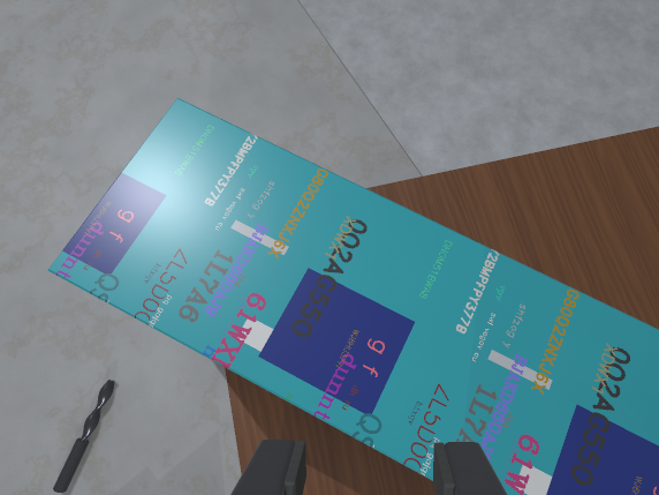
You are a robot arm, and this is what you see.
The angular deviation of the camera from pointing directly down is 18 degrees.
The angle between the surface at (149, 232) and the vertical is 90 degrees.
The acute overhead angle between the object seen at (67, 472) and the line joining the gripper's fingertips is 73 degrees.
